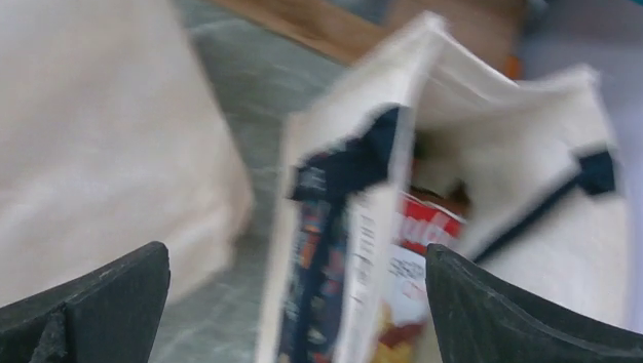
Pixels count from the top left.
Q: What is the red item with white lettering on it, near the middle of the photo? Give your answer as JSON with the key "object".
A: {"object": "a packet, probably of snacks"}
Q: Depth estimate for the spot at (211, 33), please.
A: roughly 510 millimeters
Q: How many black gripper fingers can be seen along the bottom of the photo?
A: Two fingers
Q: Verify: the spot at (210, 172) has smaller depth from the camera than the spot at (128, 279). Reply YES or NO.
A: NO
Q: What's the range from the camera to the red snack packet @ (408, 269)?
A: roughly 392 millimeters
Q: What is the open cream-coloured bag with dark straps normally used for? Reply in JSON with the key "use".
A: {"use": "carrying things, such as shopping"}
